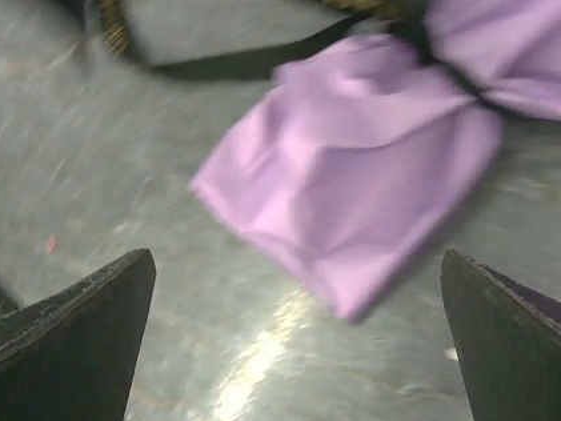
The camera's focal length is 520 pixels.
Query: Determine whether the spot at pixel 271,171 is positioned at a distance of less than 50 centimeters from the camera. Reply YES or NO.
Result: YES
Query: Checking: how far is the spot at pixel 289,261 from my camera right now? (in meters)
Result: That's 0.300 meters.
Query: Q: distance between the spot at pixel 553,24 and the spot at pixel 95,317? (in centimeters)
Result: They're about 24.7 centimeters apart.
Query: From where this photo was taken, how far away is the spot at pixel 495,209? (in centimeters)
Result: Looks like 28.0 centimeters.
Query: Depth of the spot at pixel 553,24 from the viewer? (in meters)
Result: It's roughly 0.246 meters from the lens.
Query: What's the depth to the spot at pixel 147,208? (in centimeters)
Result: The spot at pixel 147,208 sits about 35.4 centimeters away.
